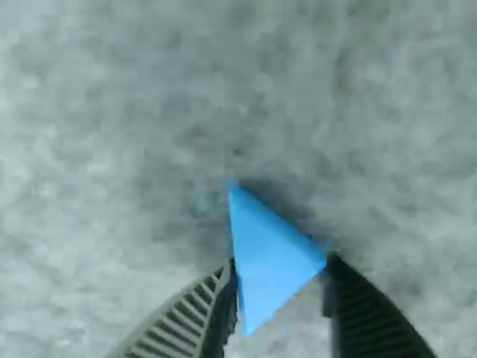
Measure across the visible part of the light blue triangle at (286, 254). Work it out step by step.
Real size ≈ 2.5 cm
Edges: (234, 259), (325, 251)
Size in the image = √((325 - 234)² + (259 - 251)²) = 91 px
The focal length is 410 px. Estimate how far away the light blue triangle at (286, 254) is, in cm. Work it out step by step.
Distance = focal length × real size / size in the image = 410 × 2.5 / 91 = 11.3 cm
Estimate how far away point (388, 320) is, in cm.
9.8
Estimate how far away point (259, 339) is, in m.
0.13
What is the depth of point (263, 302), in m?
0.11
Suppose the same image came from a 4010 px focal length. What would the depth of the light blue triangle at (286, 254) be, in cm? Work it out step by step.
Distance = focal length × real size / size in the image = 4010 × 2.5 / 91 = 110.2 cm
